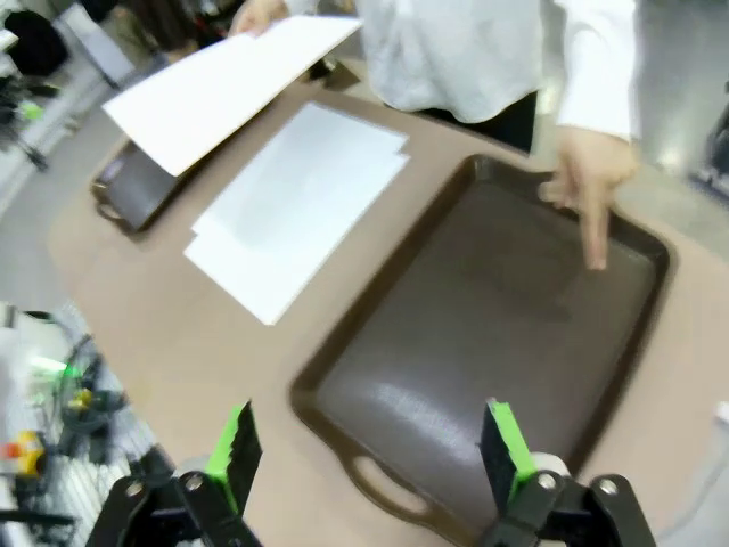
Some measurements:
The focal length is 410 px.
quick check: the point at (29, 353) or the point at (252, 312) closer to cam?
The point at (252, 312).

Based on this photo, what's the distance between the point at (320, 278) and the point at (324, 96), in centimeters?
About 36.3 cm apart.

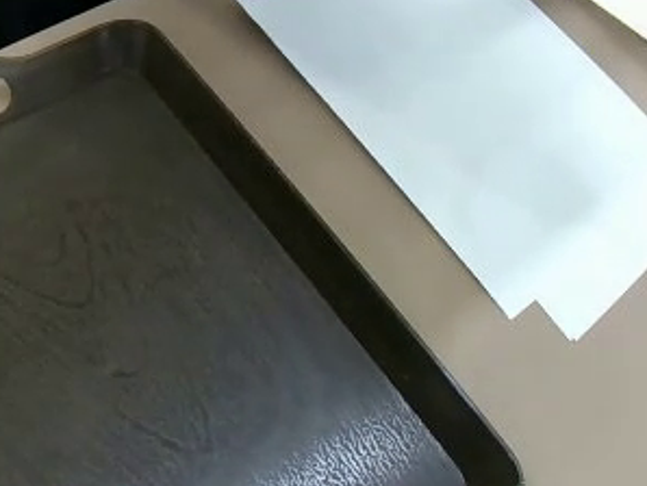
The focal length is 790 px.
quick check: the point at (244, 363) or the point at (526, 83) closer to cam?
The point at (244, 363).

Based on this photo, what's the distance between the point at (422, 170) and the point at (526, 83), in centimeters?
About 13.5 cm apart.

